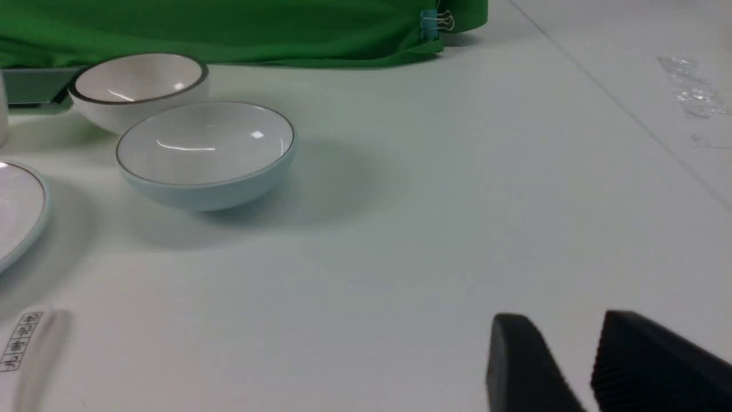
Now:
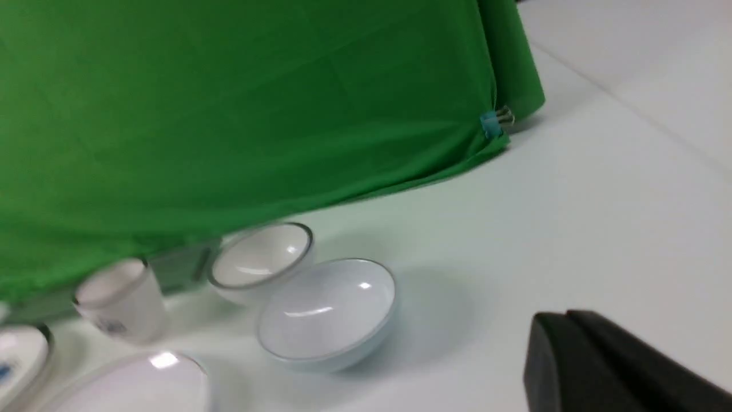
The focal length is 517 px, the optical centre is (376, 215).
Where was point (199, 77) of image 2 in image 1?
out of view
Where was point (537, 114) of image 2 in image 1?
[476, 34]
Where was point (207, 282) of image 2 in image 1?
[70, 104]
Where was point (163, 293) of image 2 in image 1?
[10, 106]
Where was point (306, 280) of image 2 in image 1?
[190, 114]
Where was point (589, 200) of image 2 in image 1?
[508, 116]
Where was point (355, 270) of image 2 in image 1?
[250, 116]
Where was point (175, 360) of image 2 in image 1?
[3, 165]
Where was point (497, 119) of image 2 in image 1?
[437, 20]
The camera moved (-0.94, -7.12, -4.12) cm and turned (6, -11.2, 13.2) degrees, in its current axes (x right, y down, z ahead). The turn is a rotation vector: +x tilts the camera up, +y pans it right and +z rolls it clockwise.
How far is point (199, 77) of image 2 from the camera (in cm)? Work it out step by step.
In image 1: out of view, so can't triangulate
Estimated depth ≈ 60.9 cm
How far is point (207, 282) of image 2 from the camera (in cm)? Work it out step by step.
In image 1: (70, 104)
Lens distortion: small
With the camera's turn undone = (70, 104) rotated by (-6, 11.2, -13.2) degrees = (186, 221)
Parallax in y = 221 − 282 = -61 px
Pixels from centre = 221 − 215 = 6 px
Depth = (focal length × move down − pixels from centre × move ahead) / parallax = (517 × (-7.12) − 6 × (-4.12)) / (-61) = (-3681.04 − (-24.72)) / (-61) = -3656.32 / (-61) = 59.9 cm
